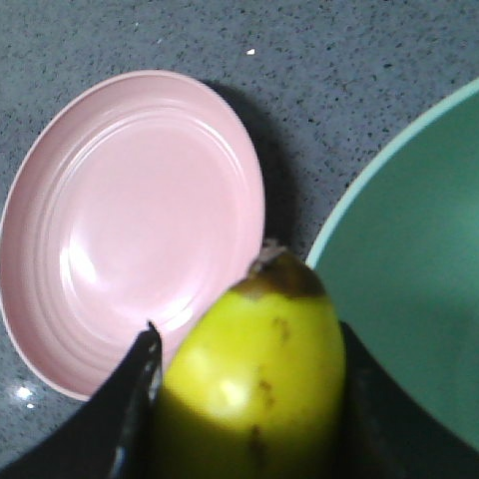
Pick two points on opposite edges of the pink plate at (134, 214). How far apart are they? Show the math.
Physical span ≈ 19.2 cm
Opposite edges: (17, 349), (227, 105)
Apparent span = √((227 − 17)² + (349 − 105)²) = 322 px
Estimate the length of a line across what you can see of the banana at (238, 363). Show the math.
Physical span ≈ 3.0 cm
Opposite edges: (174, 357), (344, 373)
Apparent span = √((344 − 174)² + (373 − 357)²) = 171 px
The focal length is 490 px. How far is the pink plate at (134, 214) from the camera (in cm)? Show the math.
Depth = focal length × physical span ÷ apparent span = 490 × 19.2 ÷ 322 = 29.2 cm
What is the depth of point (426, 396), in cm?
18.8
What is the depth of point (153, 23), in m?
0.34
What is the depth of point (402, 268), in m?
0.18
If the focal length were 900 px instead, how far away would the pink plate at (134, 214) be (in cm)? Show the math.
Depth = focal length × physical span ÷ apparent span = 900 × 19.2 ÷ 322 = 53.7 cm
